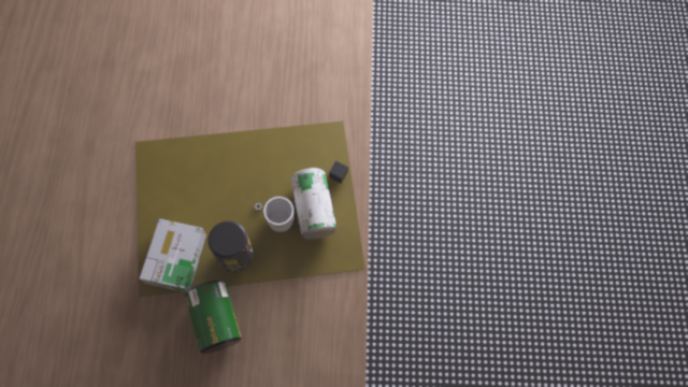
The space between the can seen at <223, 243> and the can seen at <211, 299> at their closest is 25 mm.
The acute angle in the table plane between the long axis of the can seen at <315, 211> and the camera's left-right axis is 78°.
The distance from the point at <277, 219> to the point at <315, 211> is 96 mm.
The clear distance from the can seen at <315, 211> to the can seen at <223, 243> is 94 mm.
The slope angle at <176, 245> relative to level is 0°.
